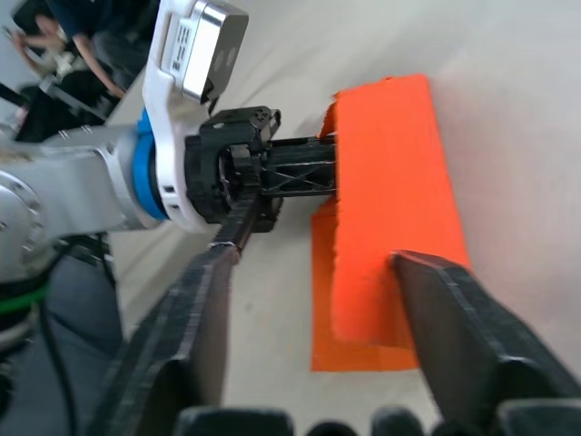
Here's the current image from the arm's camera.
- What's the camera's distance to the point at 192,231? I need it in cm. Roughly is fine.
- Around 19 cm
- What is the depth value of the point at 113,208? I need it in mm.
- Around 193 mm
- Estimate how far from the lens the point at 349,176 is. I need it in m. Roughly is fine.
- Around 0.14 m
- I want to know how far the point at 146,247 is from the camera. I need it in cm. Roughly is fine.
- Around 32 cm
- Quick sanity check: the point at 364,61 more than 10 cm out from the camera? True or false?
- True
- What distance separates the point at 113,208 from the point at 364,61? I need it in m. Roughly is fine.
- Around 0.17 m
